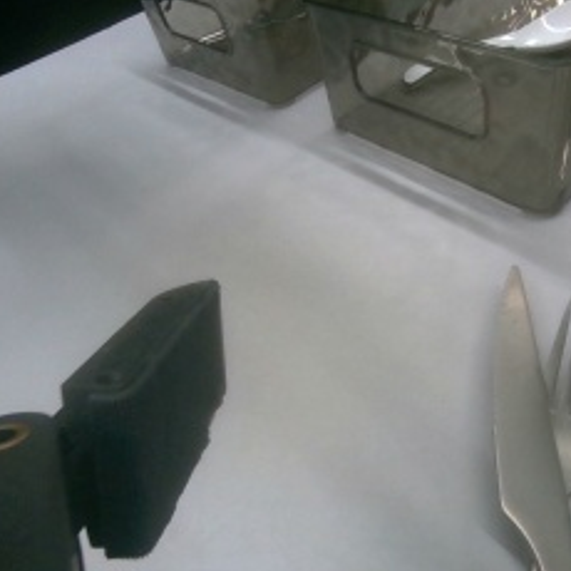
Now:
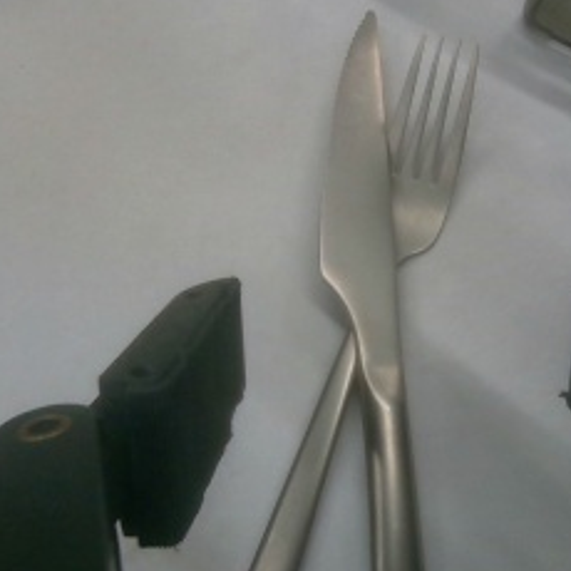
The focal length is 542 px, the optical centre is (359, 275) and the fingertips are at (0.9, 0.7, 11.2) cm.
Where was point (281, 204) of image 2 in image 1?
[449, 434]
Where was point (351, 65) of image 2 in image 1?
[504, 313]
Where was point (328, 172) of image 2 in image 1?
[498, 410]
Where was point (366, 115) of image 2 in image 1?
[523, 358]
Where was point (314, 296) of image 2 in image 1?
[494, 532]
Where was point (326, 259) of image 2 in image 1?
[507, 494]
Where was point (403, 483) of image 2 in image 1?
out of view
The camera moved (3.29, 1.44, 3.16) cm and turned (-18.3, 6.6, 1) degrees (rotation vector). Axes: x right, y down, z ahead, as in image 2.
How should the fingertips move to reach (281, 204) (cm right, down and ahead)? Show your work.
In image 1: (449, 434)
Lens distortion: small
Without the rotation = (449, 434) rotated by (18.3, -6.6, -1) degrees = (384, 255)
Disparity in x = 384 - 281 = 103 px
Pixels from centre = 384 - 359 = 25 px
Depth = (focal length · move right - pixels from centre · move ahead) / disparity = (542 · 3.29 - 25 · 3.16) / 103 = (1783.18 - 79) / 103 = 1704.18 / 103 = 16.5 cm
Right of the camera = (x - centre x) · depth / focal length = (281 - 359) · 16.5 / 542 = -2.4 cm
Down from the camera = (y - centre y) · depth / focal length = (204 - 275) · 16.5 / 542 = -2.2 cm
Offset = (right, down, depth) - fingertips = (-2.4, -2.2, 16.5) - (0.9, 0.7, 11.2) = (-3.3, -2.9, 5.3) cm
If I closed now, would that point be between the fingertips? no
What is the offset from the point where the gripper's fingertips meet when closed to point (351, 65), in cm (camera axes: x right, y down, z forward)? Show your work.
In image 1: (504, 313)
Lens distortion: small
Without the rotation = (504, 313) rotated by (18.3, -6.6, -1) degrees = (441, 136)
Disparity in x = 441 - 351 = 90 px
Pixels from centre = 441 - 359 = 82 px
Depth = (focal length · move right - pixels from centre · move ahead) / disparity = (542 · 3.29 - 82 · 3.16) / 90 = (1783.18 - 259.12) / 90 = 1524.06 / 90 = 16.9 cm
Right of the camera = (x - centre x) · depth / focal length = (351 - 359) · 16.9 / 542 = -0.2 cm
Down from the camera = (y - centre y) · depth / focal length = (65 - 275) · 16.9 / 542 = -6.5 cm
Offset = (right, down, depth) - fingertips = (-0.2, -6.5, 16.9) - (0.9, 0.7, 11.2) = (-1.1, -7.2, 5.7) cm
If I closed now, would that point be between the fingertips? no
